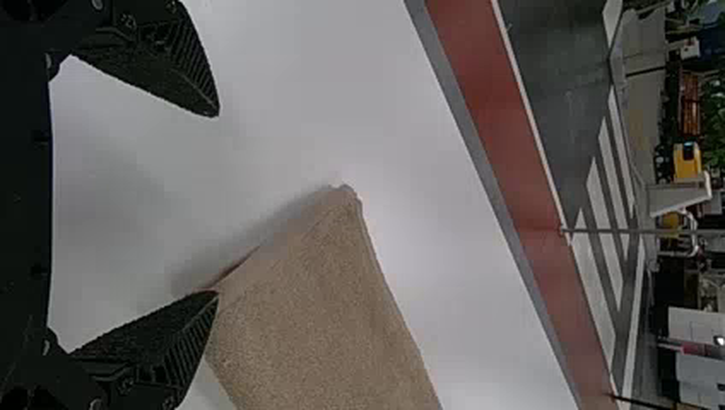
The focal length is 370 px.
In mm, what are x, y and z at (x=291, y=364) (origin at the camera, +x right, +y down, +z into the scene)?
(-53, 120, 274)

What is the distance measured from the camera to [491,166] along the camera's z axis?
7.904ft

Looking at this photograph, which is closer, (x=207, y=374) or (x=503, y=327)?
(x=207, y=374)

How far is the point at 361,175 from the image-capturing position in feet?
1.129

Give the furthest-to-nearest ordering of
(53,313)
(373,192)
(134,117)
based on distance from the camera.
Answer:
(373,192) > (134,117) > (53,313)

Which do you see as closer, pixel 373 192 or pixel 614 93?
pixel 373 192

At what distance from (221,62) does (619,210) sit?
6.267 m

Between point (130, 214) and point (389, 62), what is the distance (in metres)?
0.279

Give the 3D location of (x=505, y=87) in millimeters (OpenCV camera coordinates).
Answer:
(1028, -837, 2663)

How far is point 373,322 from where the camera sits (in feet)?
1.115

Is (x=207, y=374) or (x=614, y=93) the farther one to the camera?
(x=614, y=93)

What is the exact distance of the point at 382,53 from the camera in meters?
0.372

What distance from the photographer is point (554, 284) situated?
3160mm

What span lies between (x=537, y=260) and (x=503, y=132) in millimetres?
1064

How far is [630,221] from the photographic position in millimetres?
5784

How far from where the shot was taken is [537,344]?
2.117ft

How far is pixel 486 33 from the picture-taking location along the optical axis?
250.5 cm

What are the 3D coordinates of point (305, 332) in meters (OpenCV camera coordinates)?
(-0.044, 0.099, 0.284)

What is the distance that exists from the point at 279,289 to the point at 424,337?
20.4 cm

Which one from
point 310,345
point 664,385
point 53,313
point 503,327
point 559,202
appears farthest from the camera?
point 664,385

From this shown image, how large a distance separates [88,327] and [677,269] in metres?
9.693

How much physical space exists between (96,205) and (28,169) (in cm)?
11.7

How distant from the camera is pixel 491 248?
0.529m
